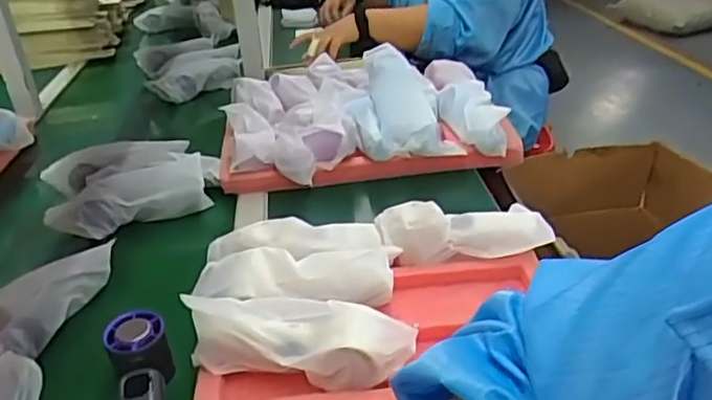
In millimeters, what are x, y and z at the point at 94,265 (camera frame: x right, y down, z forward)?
(-289, 72, 704)

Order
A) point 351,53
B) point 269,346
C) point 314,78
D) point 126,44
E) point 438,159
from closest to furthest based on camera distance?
point 269,346 → point 438,159 → point 314,78 → point 351,53 → point 126,44

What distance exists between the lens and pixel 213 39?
154.3 cm

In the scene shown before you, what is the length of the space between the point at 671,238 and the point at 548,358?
93 millimetres

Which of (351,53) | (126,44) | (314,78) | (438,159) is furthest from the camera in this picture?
(126,44)

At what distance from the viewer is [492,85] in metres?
1.490

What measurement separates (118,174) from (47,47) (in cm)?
82.0

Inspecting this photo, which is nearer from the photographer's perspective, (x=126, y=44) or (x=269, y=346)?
(x=269, y=346)

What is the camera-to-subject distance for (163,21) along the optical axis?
1.819 metres

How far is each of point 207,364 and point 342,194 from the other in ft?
1.298

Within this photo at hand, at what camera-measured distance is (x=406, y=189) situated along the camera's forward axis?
916 millimetres

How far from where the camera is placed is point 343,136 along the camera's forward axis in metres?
0.868

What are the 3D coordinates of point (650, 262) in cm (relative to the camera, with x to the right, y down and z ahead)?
(14.9, 3.1, 32.1)

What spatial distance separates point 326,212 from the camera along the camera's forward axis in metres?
0.891

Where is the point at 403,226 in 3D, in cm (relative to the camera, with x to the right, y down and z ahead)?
(5.0, 2.8, 66.2)

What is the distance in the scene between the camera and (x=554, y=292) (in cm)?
38.8

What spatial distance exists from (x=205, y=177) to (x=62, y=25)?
34.82 inches

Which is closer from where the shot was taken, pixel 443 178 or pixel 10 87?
pixel 443 178

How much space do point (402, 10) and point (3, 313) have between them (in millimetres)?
1059

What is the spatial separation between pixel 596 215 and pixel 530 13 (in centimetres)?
54.2

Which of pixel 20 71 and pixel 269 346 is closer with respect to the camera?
pixel 269 346

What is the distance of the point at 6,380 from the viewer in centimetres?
54.6

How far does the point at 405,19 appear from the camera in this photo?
1428 mm
